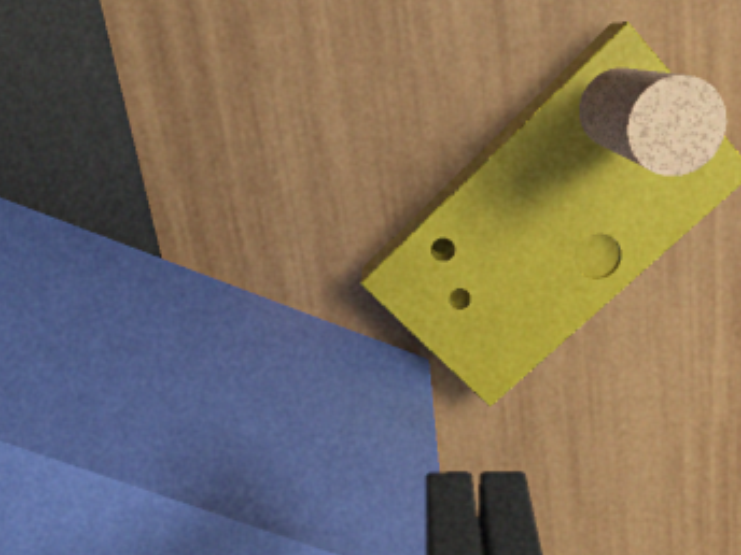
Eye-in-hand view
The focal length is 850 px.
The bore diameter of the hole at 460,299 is 0.8 cm.
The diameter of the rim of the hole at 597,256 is 1.7 cm.
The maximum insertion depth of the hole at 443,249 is 1.4 cm.
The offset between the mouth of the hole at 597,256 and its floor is 0.4 cm.
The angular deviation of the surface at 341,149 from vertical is 90°.
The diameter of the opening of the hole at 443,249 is 0.9 cm.
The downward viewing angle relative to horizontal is 75°.
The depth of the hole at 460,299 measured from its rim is 0.9 cm.
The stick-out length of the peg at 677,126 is 6.5 cm.
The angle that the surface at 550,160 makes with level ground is 0°.
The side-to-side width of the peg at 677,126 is 2.6 cm.
